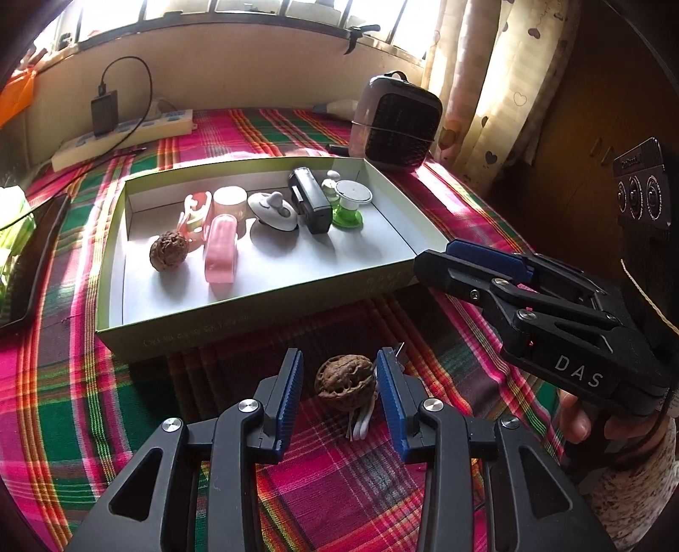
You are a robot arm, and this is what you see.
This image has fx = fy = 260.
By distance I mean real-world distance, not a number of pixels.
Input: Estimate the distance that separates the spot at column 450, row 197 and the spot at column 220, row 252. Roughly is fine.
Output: ~35 cm.
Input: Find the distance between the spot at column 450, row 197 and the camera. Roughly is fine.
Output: ~36 cm.
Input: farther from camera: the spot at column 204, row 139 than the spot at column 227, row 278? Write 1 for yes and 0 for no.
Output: 1
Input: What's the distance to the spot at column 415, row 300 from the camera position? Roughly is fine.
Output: ~20 cm.
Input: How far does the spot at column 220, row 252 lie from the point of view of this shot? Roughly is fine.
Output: ~15 cm.
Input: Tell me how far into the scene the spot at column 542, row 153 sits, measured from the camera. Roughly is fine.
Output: ~67 cm.
